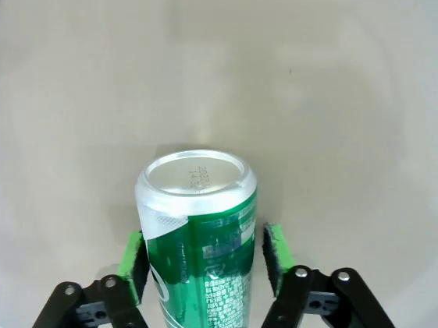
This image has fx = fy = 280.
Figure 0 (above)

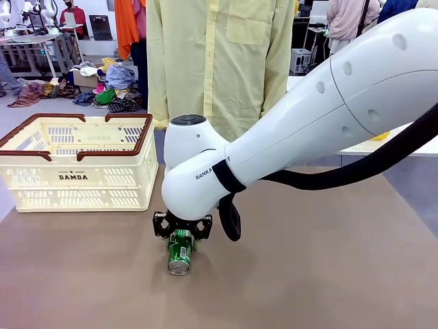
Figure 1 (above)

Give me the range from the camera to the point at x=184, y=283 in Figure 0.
About 11.2 centimeters
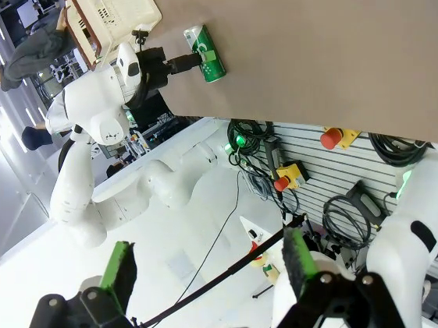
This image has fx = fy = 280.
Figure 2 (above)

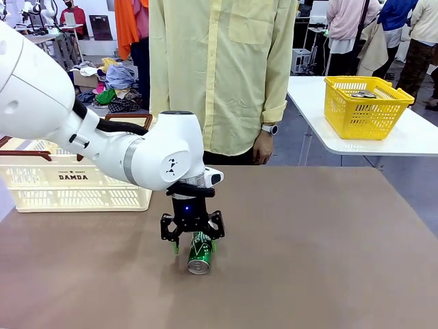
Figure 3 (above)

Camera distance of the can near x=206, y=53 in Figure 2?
About 60.8 centimeters
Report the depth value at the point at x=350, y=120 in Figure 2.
About 42.2 centimeters
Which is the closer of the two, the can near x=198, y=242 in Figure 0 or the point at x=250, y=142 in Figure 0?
The can near x=198, y=242 in Figure 0
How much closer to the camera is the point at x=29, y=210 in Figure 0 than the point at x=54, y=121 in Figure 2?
152.0 centimeters
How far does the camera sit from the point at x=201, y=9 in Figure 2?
About 56.3 centimeters
